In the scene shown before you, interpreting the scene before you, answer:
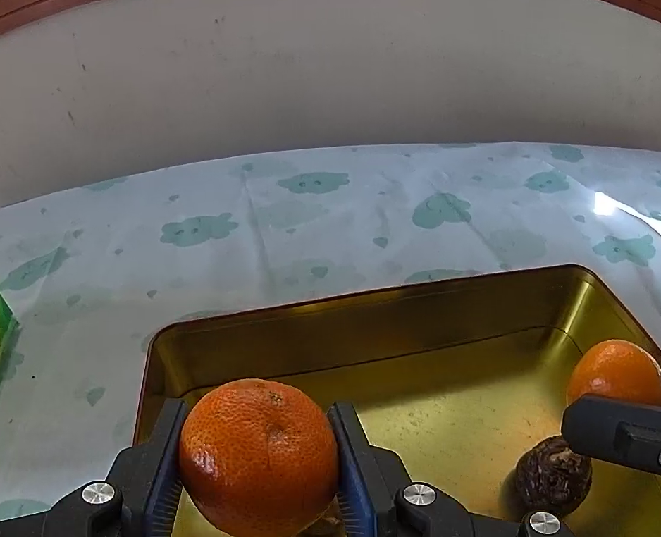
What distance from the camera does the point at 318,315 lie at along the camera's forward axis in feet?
0.663

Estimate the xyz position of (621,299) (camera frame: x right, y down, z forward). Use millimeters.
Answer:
(219, 18, 270)

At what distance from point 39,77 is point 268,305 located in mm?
503

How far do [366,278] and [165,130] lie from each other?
406 millimetres

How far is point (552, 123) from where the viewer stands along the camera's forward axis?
605 mm

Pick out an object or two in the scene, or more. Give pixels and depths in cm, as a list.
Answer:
- cloud-print tablecloth (325, 216): 35.8 cm
- gold metal tray (396, 315): 21.3 cm
- round orange tangerine (258, 459): 8.5 cm
- dark wrinkled fruit (554, 473): 15.0 cm

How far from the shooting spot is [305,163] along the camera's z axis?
1.458ft

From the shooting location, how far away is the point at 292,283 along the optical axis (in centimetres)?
28.7

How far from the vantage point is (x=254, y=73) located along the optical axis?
1.714 feet

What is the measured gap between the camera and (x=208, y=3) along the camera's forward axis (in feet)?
1.505

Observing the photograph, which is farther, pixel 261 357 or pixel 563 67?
pixel 563 67

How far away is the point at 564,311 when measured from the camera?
23.4 cm

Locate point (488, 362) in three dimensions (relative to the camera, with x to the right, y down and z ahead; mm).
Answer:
(90, 50, 228)

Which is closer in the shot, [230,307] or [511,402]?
[511,402]

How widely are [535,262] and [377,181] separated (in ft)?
0.560

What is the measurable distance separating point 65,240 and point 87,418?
0.214 m

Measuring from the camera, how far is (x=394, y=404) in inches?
8.17

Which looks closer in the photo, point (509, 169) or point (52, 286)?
point (52, 286)
